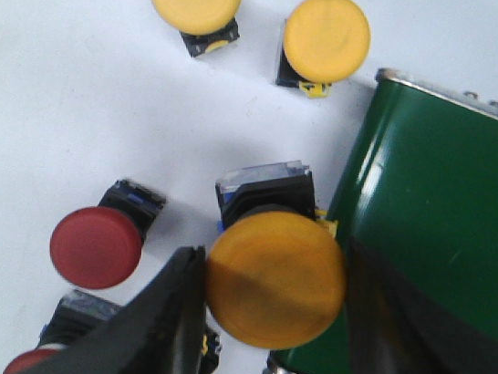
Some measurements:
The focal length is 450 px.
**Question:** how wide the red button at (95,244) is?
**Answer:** 3.8 centimetres

